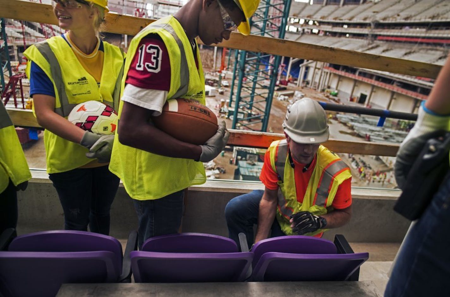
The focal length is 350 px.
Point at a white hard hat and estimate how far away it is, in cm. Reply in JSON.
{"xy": [306, 122], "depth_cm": 167.6}
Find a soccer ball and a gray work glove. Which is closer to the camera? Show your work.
Soccer ball: at (94, 117), depth ≈ 153.7 cm
Gray work glove: at (214, 144), depth ≈ 135.9 cm
Comparison: 135.9 < 153.7
Closer to the camera: gray work glove
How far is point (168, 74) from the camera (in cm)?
114.6
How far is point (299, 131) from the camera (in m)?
1.682
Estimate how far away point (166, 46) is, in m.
1.124
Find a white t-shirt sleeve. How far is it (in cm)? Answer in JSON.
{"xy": [145, 98], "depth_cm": 113.1}
